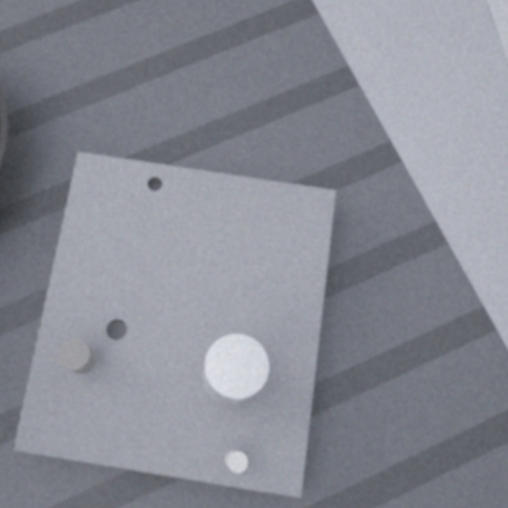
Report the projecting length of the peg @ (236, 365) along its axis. 6 cm
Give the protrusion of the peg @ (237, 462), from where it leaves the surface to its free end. 2 cm
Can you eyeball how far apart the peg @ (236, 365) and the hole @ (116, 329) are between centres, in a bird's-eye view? 5 cm
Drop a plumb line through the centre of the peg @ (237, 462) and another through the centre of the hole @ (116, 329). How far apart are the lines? 7 cm
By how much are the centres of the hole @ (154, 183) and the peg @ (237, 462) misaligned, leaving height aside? 12 cm
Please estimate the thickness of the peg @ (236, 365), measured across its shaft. 2 cm
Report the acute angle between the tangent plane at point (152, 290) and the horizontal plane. 0°
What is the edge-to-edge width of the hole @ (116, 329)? 1 cm
